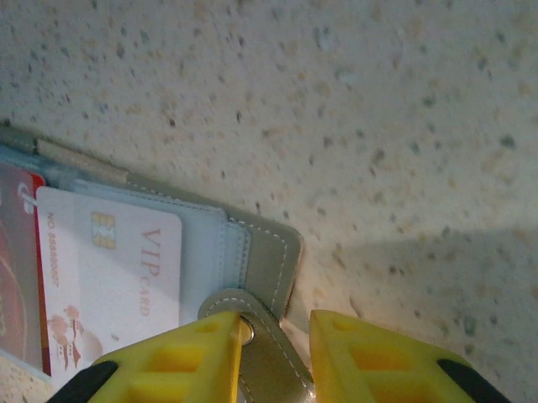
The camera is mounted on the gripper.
[request] Does moving the red credit card located at (19, 184) a short way to the right in the image take it farther from the pale credit card located at (111, 253)?
[reply] no
[request] Which appears later when sweeping across the photo from right to left, the pale credit card located at (111, 253) or the red credit card located at (19, 184)?
[reply] the red credit card
